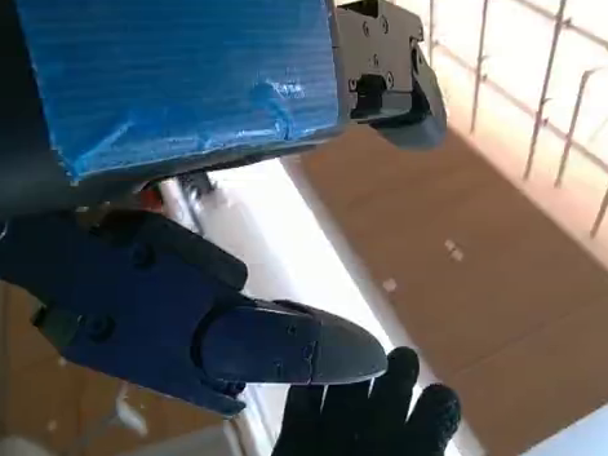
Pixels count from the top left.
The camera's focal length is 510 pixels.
Prompt: Determine whether the point at 190,187 is positioned at a distance of less than 2 meters from the camera. Answer yes or no.
Response: no

Prompt: Find the distance between the point at 488,420 and the camera. Answer in m.
Response: 1.74 meters

Prompt: Is the point at 211,424 set back farther from the camera than the point at 575,265? Answer yes or no.
Response: no

Prompt: Where along the depth axis is the point at 473,403, counting from the camera? Answer in m.
Response: 1.79 meters

Prompt: Who is nearer to the camera, the point at 253,200 or the point at 360,251?
Response: the point at 360,251

Prompt: The point at 473,403 from the point at 253,200, distance? Answer in m.
Response: 1.71 meters

Prompt: Tell me the distance between the point at 488,420 and the point at 190,187. Answer in m.
Response: 2.13 meters

